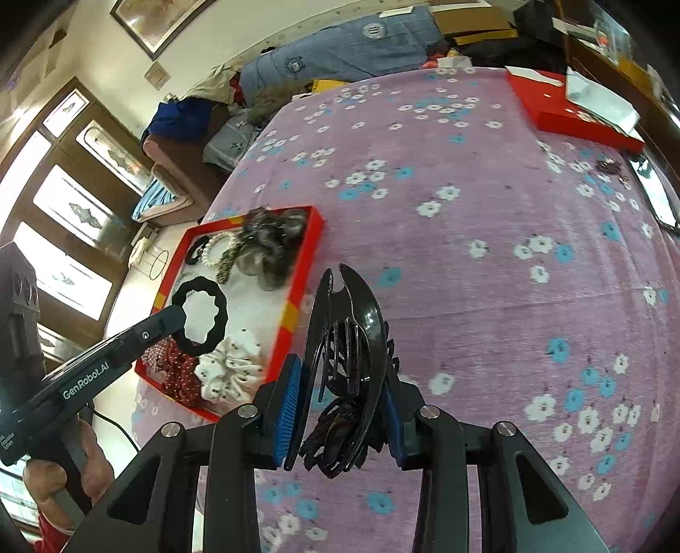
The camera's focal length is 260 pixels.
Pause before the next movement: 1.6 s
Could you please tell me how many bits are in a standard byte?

Eight bits.

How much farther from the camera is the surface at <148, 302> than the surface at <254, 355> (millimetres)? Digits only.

1782

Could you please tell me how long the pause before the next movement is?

The pause before the next movement is 1.6 seconds.

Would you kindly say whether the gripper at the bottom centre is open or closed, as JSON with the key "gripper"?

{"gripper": "open"}

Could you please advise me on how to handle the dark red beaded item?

Please lift it gently and avoid tugging, so that the beads don't come loose.

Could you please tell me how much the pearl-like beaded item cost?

Sorry, the photo can't show that.

